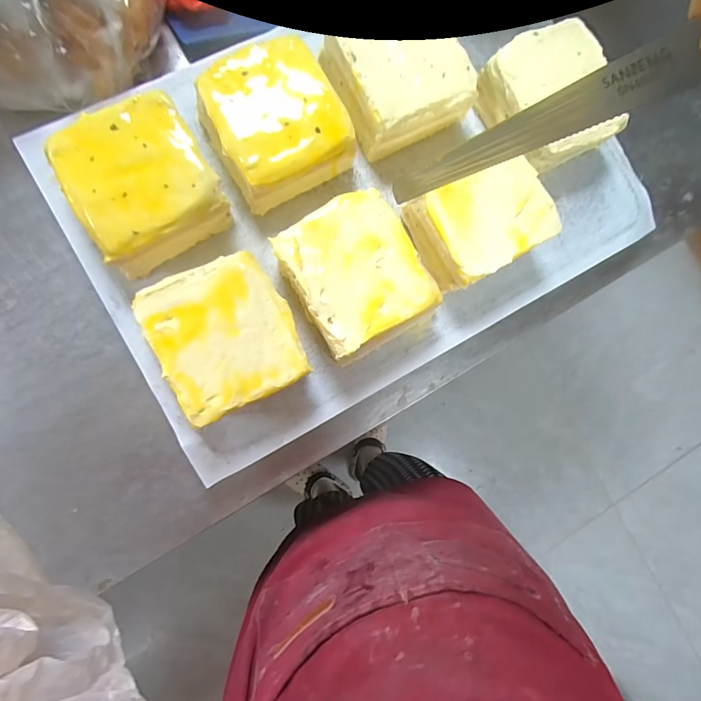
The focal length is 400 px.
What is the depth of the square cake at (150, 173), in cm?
37.6
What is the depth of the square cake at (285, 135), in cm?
39.5
